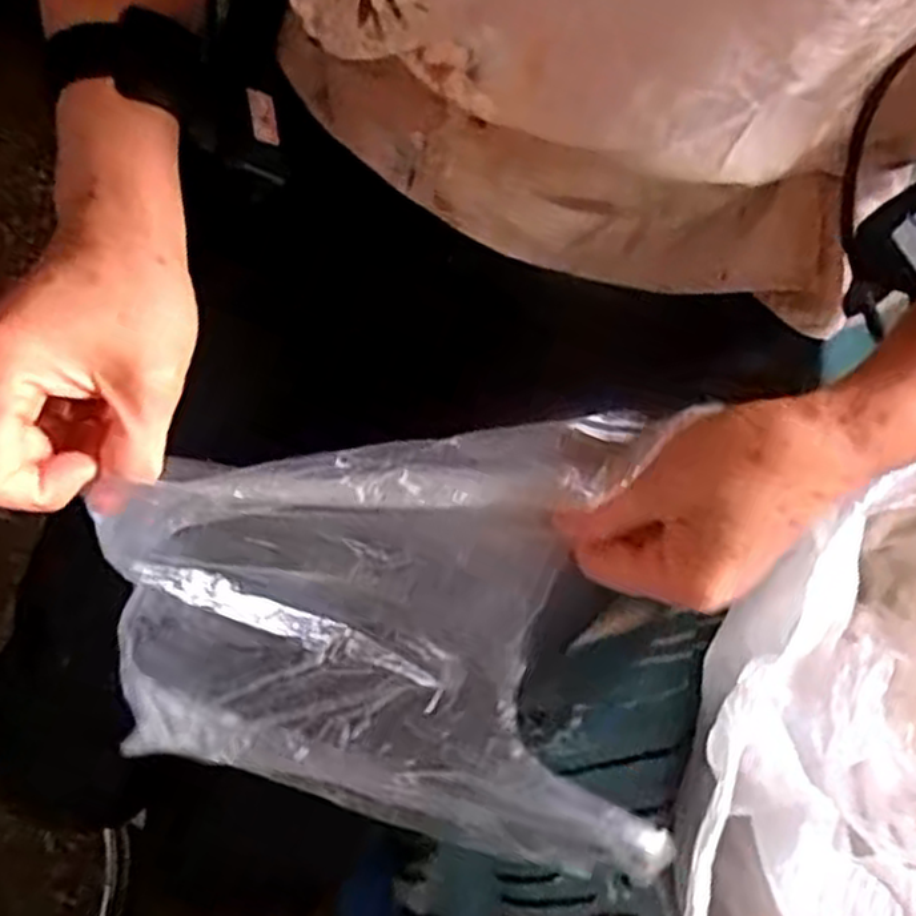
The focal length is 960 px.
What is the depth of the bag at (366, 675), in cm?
41.7
